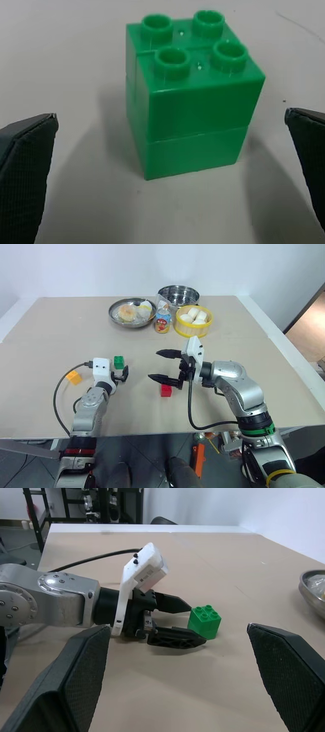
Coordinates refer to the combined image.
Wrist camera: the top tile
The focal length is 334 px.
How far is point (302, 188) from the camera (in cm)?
10.8
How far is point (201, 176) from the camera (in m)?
0.111
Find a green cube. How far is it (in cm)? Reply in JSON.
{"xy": [194, 93], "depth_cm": 8.7}
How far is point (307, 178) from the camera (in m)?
0.089
